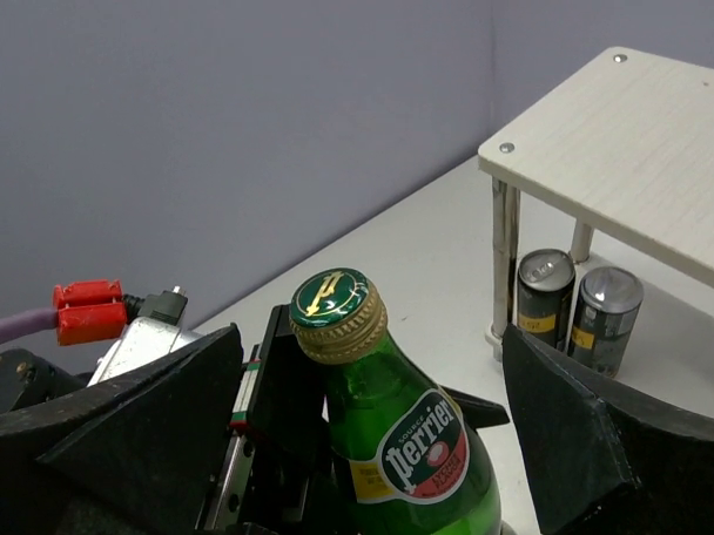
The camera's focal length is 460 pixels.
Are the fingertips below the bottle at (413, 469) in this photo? No.
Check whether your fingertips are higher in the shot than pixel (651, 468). Yes.
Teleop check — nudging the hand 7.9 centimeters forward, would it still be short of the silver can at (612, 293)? Yes.
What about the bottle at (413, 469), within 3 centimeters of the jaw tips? No.
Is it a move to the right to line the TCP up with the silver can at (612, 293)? Yes.
